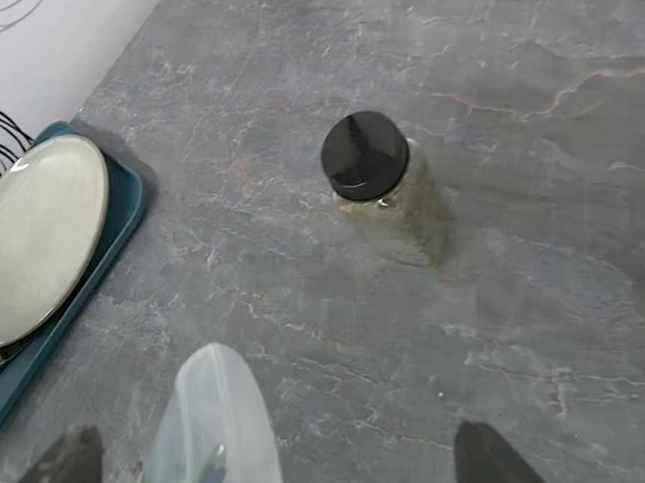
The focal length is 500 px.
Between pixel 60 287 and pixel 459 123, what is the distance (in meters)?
0.352

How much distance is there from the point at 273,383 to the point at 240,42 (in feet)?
1.003

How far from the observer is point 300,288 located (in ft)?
1.165

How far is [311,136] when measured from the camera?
0.396m

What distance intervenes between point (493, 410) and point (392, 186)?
125 mm

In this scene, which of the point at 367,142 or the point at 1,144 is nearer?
the point at 367,142

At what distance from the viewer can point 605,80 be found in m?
0.317

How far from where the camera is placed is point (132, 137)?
491 mm

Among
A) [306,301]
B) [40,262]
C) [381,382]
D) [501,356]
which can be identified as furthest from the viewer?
[40,262]

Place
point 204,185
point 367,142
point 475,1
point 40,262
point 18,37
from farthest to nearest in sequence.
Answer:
1. point 18,37
2. point 40,262
3. point 204,185
4. point 475,1
5. point 367,142

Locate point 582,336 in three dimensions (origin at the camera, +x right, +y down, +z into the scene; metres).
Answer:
(0.131, 0.042, 0.278)

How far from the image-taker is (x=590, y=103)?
1.038 feet

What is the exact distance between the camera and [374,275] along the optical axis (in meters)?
0.335

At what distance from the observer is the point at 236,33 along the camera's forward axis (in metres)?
0.481

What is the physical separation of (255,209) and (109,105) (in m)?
0.258

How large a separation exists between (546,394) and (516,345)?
0.025 meters

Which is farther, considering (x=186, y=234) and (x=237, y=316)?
(x=186, y=234)

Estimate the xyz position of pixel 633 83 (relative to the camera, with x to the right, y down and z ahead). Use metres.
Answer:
(0.186, -0.091, 0.310)

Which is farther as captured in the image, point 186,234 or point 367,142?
point 186,234

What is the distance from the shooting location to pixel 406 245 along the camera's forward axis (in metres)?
0.292

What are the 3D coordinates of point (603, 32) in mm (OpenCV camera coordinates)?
(181, -128, 328)

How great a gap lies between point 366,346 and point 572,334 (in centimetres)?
11.1

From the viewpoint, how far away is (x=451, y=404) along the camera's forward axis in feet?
0.957
